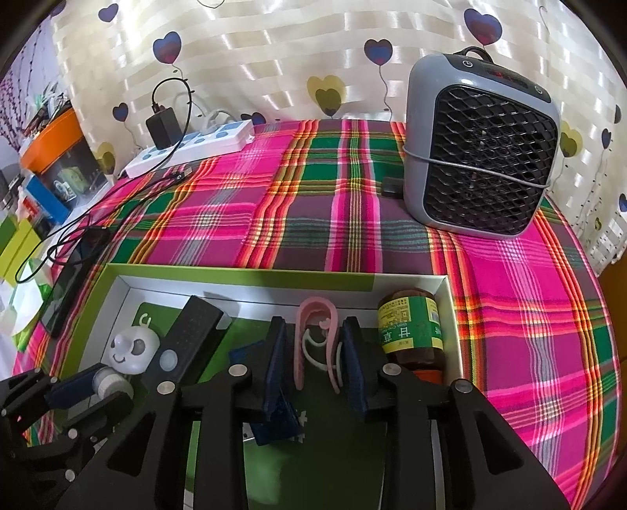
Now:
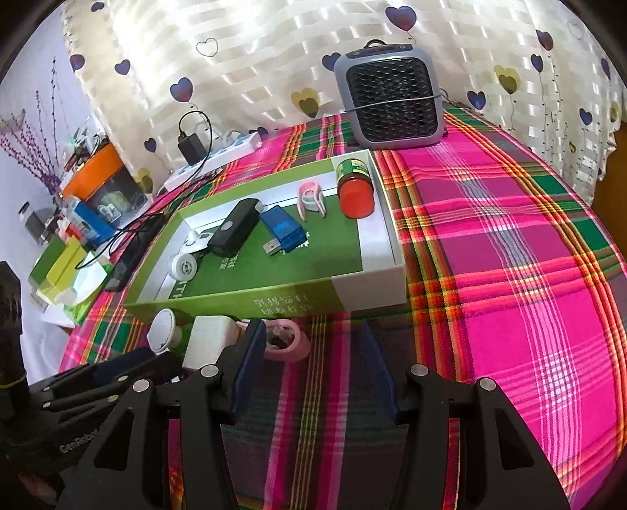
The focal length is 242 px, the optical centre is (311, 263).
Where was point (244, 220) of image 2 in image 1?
[198, 357]
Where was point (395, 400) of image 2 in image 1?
on the gripper
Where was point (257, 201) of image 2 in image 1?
[221, 314]
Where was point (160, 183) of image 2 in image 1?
[123, 164]
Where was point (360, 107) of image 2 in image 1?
[439, 161]
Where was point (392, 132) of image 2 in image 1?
[469, 217]
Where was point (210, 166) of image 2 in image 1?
[180, 159]
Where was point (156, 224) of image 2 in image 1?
[97, 244]
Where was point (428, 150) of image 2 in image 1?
[499, 252]
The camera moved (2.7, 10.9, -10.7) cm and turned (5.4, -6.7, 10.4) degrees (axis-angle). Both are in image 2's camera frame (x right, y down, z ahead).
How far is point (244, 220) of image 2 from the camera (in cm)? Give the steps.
In image 1: (198, 357)
Lens distortion: too large to triangulate
Estimated depth ~ 21.8 cm
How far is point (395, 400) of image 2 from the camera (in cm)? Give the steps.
In image 1: it moves with the camera, so can't triangulate
Estimated depth ~ 6.5 cm
